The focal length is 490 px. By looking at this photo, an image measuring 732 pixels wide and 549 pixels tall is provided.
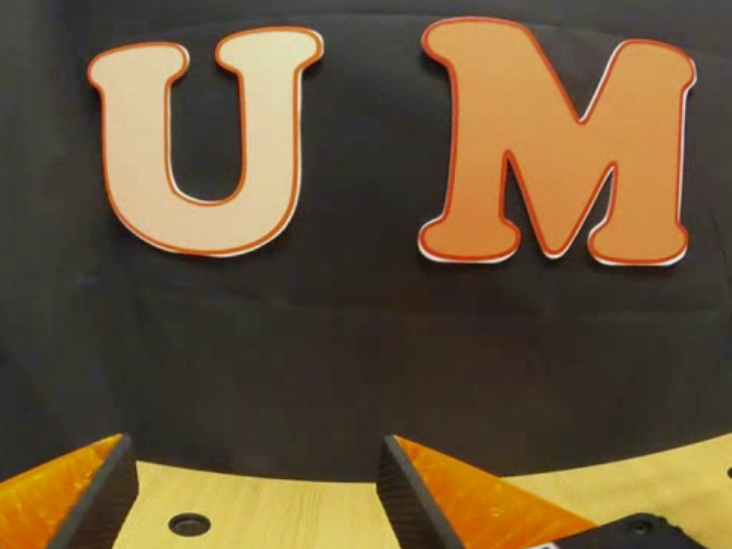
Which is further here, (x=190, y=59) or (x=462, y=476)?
(x=190, y=59)

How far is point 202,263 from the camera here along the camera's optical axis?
2.000ft

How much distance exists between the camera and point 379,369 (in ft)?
2.105

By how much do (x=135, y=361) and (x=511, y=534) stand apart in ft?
2.227

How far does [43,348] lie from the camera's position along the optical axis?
1.941 feet

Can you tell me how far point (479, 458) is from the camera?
0.685 meters

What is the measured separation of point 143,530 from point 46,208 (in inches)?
21.08

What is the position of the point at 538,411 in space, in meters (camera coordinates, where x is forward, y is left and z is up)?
(0.662, -0.263, -0.228)

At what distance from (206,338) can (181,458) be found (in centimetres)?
26.0

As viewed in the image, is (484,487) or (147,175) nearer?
(484,487)

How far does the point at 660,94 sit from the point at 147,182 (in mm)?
678

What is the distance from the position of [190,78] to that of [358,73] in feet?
0.717

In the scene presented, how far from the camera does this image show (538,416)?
2.182ft

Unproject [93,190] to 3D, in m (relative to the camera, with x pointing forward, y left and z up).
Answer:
(0.615, 0.394, 0.138)

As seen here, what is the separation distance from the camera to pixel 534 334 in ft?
2.046

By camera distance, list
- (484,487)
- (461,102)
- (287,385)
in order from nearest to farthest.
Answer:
(484,487)
(461,102)
(287,385)

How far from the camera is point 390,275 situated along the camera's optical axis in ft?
1.971

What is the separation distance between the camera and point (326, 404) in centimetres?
66.0

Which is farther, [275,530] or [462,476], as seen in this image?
[275,530]

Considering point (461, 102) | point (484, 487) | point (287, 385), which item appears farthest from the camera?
point (287, 385)

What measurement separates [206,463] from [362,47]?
723 millimetres

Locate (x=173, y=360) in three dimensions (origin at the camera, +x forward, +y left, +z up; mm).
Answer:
(652, 273, -146)

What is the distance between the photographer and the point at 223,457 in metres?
0.695
